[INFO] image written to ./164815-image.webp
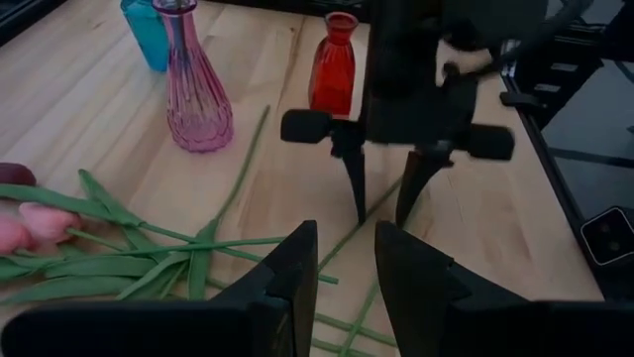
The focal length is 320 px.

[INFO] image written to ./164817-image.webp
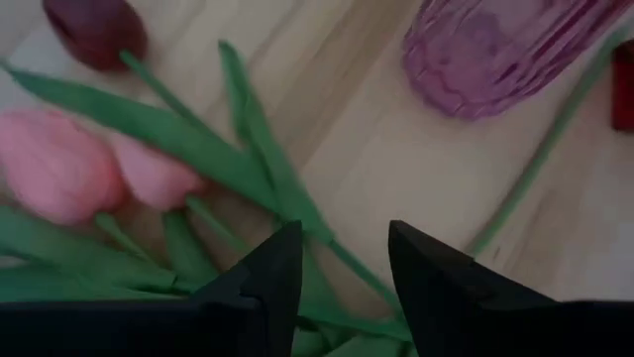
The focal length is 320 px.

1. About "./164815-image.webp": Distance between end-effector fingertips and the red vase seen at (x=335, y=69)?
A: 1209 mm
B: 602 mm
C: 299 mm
C
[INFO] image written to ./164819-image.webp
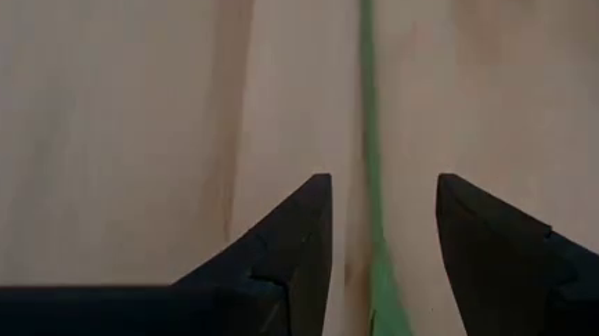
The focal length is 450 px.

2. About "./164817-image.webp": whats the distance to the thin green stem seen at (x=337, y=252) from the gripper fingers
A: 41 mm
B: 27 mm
A
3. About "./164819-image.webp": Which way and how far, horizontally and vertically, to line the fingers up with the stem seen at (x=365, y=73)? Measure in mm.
left 2 mm; up 5 mm
